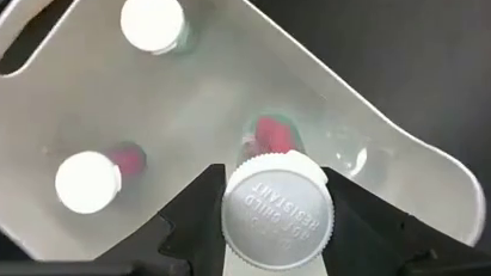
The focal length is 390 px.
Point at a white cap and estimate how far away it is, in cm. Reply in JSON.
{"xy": [87, 177], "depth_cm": 17.7}
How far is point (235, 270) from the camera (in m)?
0.238
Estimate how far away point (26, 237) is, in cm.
16.6
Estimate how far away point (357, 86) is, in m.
0.229
